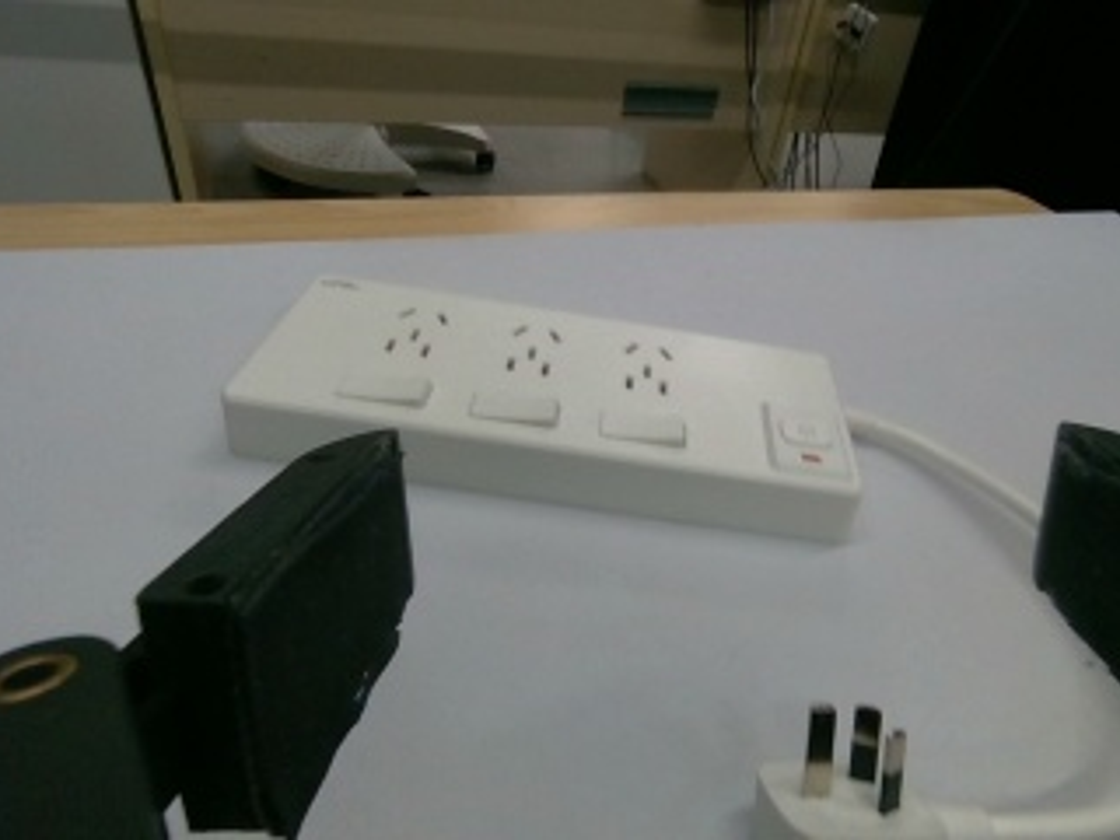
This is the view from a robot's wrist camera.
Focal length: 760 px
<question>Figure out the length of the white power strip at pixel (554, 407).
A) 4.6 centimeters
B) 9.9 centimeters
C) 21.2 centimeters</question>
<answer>C</answer>
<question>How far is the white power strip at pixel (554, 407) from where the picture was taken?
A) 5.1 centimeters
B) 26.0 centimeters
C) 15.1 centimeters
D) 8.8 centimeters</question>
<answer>B</answer>
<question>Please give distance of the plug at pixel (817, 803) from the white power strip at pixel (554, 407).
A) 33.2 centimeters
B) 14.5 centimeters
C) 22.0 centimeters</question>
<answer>B</answer>
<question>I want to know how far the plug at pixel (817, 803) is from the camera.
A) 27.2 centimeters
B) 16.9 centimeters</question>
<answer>B</answer>
